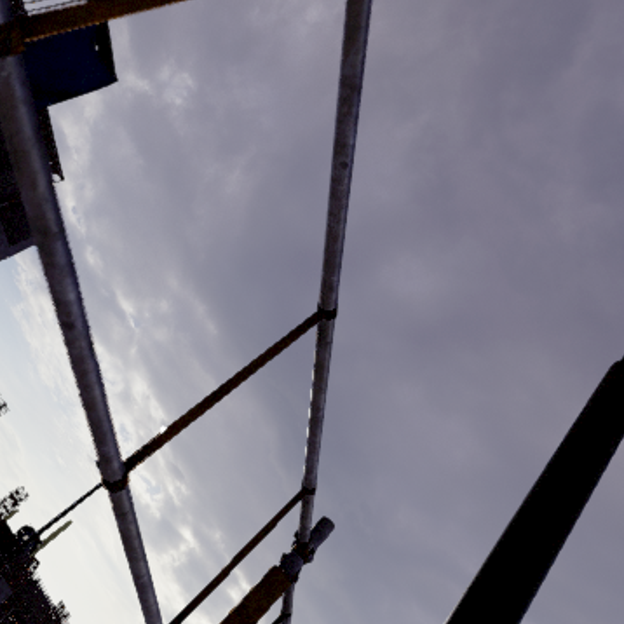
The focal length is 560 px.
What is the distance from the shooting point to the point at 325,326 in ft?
3.66

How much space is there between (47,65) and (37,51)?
747 millimetres

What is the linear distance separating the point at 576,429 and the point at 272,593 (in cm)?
423

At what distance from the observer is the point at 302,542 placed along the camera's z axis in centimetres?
169

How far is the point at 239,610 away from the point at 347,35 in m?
1.47

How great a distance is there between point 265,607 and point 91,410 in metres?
1.17

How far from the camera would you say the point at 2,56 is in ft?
1.25

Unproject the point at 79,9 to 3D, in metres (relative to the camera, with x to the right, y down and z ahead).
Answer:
(-0.20, -0.26, 0.42)

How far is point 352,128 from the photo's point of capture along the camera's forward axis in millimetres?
843

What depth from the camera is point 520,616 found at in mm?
4090

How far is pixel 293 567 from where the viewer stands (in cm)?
170

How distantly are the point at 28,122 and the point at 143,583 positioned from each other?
862mm

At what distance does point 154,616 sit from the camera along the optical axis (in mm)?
1099

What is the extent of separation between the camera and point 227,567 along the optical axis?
4.38 feet

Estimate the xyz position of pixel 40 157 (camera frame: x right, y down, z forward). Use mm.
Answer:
(-241, -137, 452)

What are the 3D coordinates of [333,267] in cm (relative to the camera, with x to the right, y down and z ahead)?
(3, -8, 102)

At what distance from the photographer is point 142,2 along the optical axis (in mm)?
466
